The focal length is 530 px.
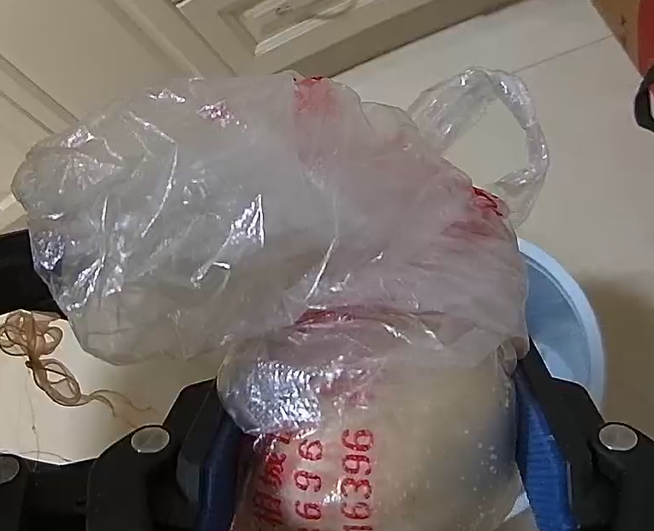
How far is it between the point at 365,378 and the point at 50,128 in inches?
43.19

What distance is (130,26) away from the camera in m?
0.785

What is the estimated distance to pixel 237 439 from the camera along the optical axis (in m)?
0.096

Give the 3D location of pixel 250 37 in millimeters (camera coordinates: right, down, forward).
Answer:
(-139, -390, 843)

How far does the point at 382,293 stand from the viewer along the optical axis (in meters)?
0.096

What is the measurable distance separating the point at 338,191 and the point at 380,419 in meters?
0.043

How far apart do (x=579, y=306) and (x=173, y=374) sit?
2.287 feet

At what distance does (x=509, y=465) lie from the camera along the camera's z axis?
0.332 ft

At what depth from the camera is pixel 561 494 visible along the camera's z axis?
0.071 metres

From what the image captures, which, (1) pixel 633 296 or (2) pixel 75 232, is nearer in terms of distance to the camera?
(2) pixel 75 232

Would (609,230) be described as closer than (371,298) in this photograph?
No

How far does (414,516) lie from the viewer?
88 mm

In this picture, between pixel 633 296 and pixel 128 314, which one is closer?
pixel 128 314

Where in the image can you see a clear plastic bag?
(304, 229)

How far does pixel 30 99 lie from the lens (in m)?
0.891

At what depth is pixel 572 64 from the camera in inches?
28.87

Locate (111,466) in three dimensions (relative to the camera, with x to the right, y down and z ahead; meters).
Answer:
(-0.035, 0.033, 0.077)

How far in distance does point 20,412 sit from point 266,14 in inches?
39.34
